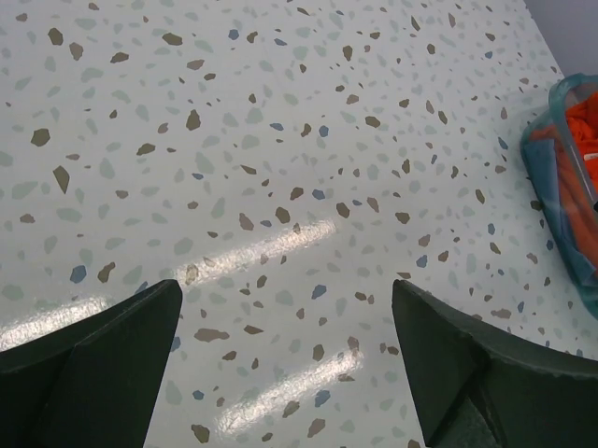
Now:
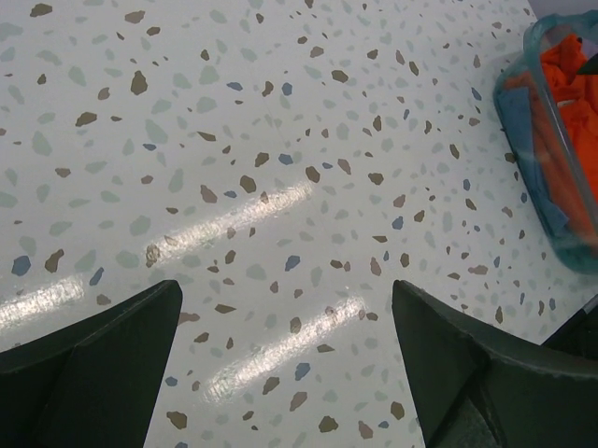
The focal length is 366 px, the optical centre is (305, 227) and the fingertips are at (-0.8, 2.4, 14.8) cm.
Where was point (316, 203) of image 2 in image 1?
[344, 237]
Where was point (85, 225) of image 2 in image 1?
[136, 242]
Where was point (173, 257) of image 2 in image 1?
[210, 277]
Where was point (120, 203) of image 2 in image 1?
[167, 225]
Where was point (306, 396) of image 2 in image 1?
[325, 423]
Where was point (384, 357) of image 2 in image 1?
[403, 392]
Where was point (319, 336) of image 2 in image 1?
[340, 365]
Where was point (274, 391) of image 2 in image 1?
[293, 415]
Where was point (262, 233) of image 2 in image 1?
[292, 262]
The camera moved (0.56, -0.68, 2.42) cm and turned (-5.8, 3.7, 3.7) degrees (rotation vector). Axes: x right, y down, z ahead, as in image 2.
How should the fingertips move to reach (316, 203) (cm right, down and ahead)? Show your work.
In image 1: (344, 237)
Lens distortion: small
Corrected for the turn = (344, 237) rotated by (5.8, -3.7, -3.7) degrees = (320, 198)
Disparity in y = 198 − 203 = -5 px, too small to triangulate
Estimated depth ≈ 38.1 cm
Right of the camera = (x − centre x) × depth ÷ focal length = (316 − 305) × 38.1 ÷ 366 = 1.1 cm
Down from the camera = (y − centre y) × depth ÷ focal length = (203 − 227) × 38.1 ÷ 366 = -2.5 cm
From the fingertips = (right, down, depth) − fingertips = (1.1, -2.5, 38.1) − (-0.8, 2.4, 14.8) = (1.9, -4.9, 23.3) cm
If I closed now, would that point be between the fingertips? no
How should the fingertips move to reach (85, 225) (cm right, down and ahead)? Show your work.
In image 1: (136, 242)
Lens distortion: small, but there's too little parallax to triangulate reliably
Estimated depth ≈ 30.2 cm
Right of the camera ≈ -18.4 cm
Down from the camera ≈ -0.1 cm
From the fingertips = (right, down, depth) − fingertips = (-18.4, -0.1, 30.2) − (-0.8, 2.4, 14.8) = (-17.6, -2.5, 15.4) cm
If I closed now, would that point be between the fingertips? no
